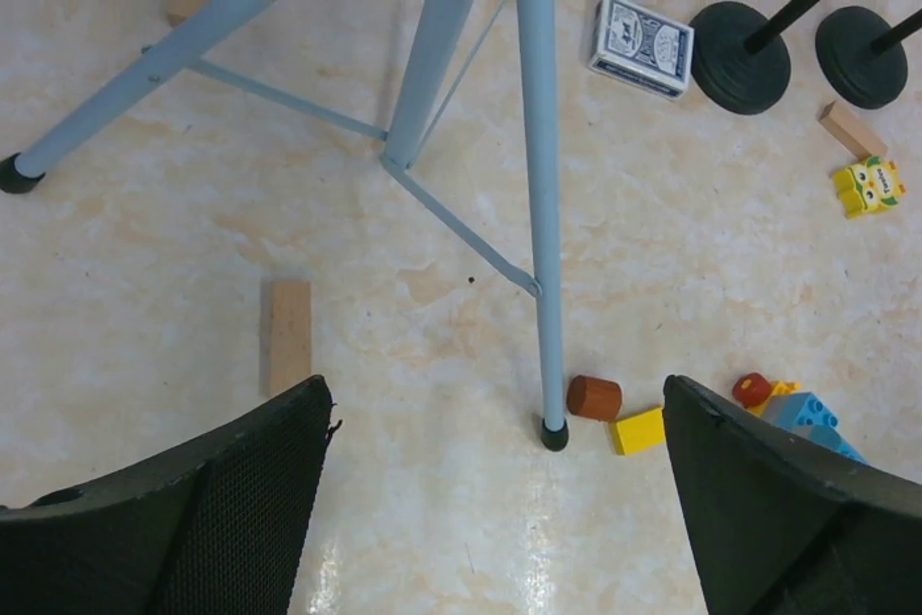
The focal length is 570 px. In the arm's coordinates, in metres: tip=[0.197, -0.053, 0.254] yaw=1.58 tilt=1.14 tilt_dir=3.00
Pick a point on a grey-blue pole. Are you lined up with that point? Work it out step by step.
Grey-blue pole: pixel (544, 217)
Where the gripper would land if lowered vertically: (381, 432)
Gap right in the image ≈ 0.048 m
Gap up in the image ≈ 0.090 m
Image right, in the arm's axes = (cos(yaw), sin(yaw)) = (cos(1.58), sin(1.58)) = (-0.009, 1.000)
Image up, in the arm's axes = (-sin(yaw), cos(yaw)) = (-1.000, -0.009)
Move = gap right × image right + gap up × image up = 0.048 × (-0.009, 1.000) + 0.090 × (-1.000, -0.009) = (-0.090, 0.047) m
Target = tip + move = (0.197, -0.053) + (-0.090, 0.047) = (0.107, -0.006) m
Distance to move = √((-0.090)² + 0.047²) = 0.102 m
Lined up (within 0.02 m)? 0.102 ≥ 0.02, so no
